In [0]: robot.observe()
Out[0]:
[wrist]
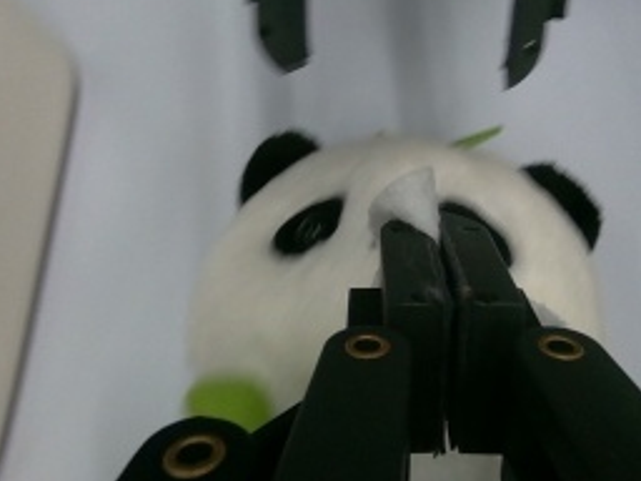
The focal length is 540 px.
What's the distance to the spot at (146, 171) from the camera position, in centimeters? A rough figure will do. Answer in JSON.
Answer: {"answer_cm": 30}
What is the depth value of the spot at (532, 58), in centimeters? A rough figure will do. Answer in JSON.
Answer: {"answer_cm": 14}
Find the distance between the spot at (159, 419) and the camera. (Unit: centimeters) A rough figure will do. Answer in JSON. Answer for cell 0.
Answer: {"answer_cm": 26}
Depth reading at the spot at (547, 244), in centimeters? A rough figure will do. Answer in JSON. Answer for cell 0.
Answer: {"answer_cm": 16}
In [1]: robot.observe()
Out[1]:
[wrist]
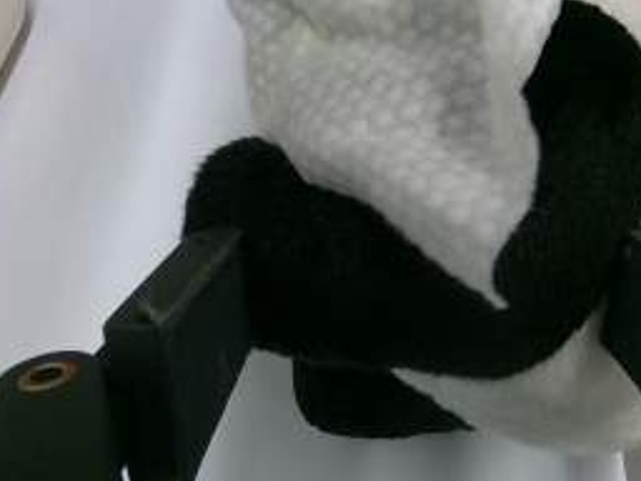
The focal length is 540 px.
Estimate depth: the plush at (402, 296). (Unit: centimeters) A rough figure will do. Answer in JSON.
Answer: {"answer_cm": 10}
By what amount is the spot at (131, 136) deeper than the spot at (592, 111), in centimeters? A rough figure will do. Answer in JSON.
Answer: {"answer_cm": 18}
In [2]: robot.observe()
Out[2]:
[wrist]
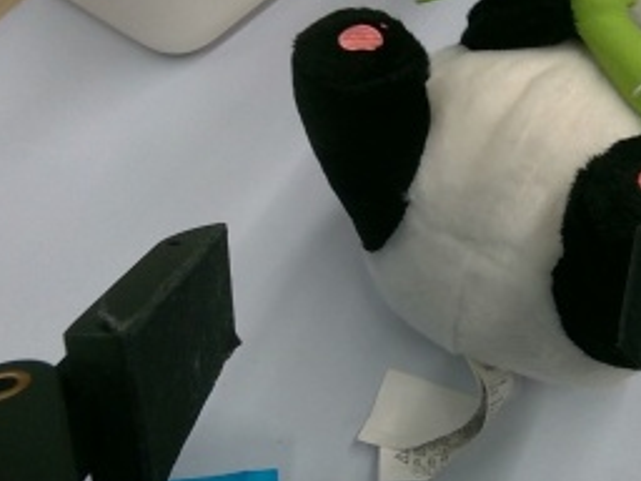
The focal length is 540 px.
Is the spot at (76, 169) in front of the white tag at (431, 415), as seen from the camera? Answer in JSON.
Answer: {"answer": false}
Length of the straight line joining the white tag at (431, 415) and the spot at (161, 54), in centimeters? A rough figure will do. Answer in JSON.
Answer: {"answer_cm": 28}
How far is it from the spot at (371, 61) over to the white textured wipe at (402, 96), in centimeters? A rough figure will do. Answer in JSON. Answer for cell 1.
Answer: {"answer_cm": 1}
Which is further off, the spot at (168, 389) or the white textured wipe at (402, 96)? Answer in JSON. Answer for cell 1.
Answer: {"answer": "white textured wipe at (402, 96)"}
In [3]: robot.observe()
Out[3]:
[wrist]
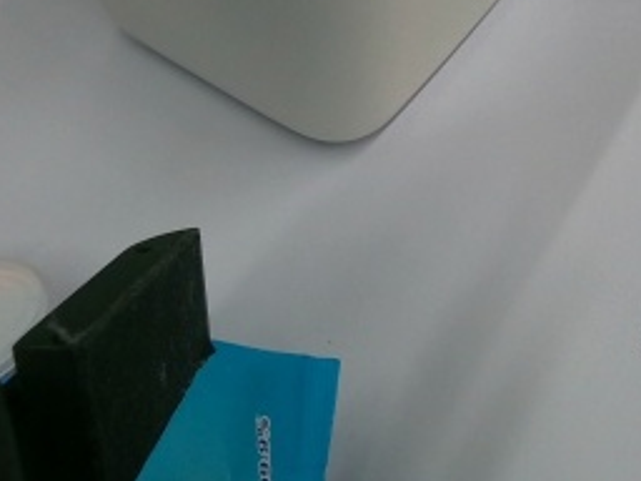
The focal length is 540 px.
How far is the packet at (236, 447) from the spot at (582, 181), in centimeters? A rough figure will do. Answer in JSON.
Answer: {"answer_cm": 19}
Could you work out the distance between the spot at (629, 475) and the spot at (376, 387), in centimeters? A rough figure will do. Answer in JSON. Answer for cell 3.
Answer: {"answer_cm": 9}
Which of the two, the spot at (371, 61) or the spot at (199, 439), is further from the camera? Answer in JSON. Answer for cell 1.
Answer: {"answer": "spot at (371, 61)"}
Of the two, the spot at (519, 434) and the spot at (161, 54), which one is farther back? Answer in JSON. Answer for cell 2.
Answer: {"answer": "spot at (161, 54)"}
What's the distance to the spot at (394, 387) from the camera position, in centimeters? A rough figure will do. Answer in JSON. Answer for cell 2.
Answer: {"answer_cm": 24}
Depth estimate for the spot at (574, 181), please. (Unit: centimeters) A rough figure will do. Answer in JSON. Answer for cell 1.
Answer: {"answer_cm": 9}
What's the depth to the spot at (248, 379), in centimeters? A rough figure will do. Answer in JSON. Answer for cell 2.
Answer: {"answer_cm": 25}
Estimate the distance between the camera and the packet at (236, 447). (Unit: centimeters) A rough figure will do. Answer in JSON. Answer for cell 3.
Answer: {"answer_cm": 15}
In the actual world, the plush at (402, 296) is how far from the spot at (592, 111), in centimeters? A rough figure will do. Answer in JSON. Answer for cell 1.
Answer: {"answer_cm": 5}
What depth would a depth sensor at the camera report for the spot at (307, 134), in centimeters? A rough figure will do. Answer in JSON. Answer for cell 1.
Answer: {"answer_cm": 11}
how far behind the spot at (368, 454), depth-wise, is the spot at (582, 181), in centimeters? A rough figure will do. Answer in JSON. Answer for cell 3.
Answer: {"answer_cm": 4}
